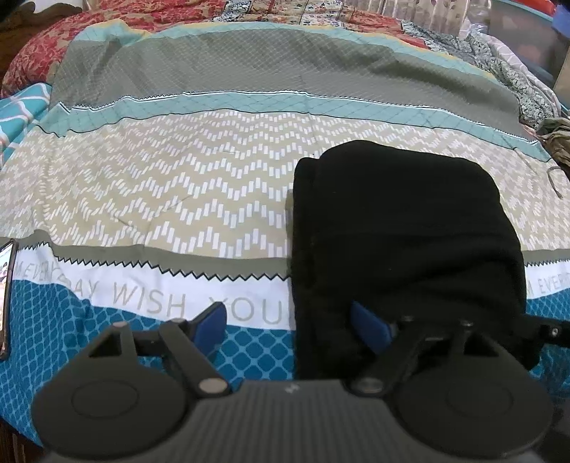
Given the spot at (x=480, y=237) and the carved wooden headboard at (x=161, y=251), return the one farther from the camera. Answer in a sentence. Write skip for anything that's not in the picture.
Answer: skip
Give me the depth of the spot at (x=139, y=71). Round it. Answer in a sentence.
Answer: I'd say 16 inches.
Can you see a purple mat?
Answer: No.
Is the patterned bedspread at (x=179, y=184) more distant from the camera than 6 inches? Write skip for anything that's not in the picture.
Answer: Yes.
